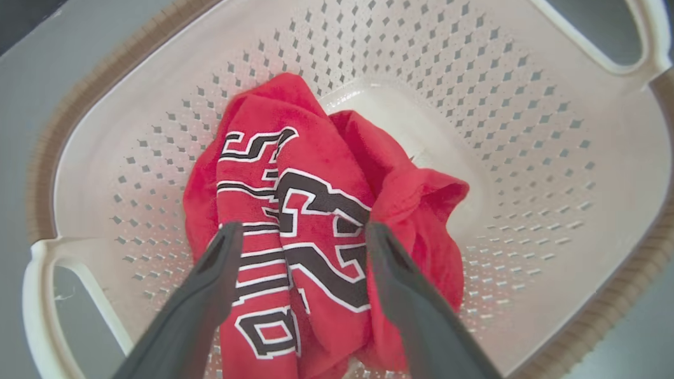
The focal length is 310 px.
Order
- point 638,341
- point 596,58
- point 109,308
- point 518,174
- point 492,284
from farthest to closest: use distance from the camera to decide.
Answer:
point 638,341 > point 518,174 > point 492,284 > point 596,58 > point 109,308

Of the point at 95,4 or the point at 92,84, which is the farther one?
the point at 95,4

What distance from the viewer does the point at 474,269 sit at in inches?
8.75

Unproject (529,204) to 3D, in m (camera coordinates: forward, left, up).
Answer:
(0.228, -0.134, -0.011)

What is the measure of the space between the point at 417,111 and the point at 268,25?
15.7 cm

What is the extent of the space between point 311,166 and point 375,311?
8.5 cm

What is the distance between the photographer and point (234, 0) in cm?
16.0

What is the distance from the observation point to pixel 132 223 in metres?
0.18

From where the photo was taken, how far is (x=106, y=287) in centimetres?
14.1

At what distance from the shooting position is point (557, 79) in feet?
0.62

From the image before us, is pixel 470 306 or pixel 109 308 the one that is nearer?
pixel 109 308

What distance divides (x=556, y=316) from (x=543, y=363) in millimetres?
24

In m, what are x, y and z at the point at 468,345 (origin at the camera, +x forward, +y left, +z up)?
(0.065, -0.026, -0.031)

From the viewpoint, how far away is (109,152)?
163 millimetres

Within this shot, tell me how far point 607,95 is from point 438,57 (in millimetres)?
111

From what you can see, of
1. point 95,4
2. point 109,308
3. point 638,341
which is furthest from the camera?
point 95,4

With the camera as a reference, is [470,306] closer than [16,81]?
Yes

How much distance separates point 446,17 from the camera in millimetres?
216

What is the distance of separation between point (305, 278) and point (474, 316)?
3.89 inches

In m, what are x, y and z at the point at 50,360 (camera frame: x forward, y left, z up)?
(0.100, 0.103, -0.062)

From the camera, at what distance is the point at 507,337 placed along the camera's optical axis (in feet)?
0.50

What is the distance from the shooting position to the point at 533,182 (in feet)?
0.75

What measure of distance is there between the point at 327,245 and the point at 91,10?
39.2cm
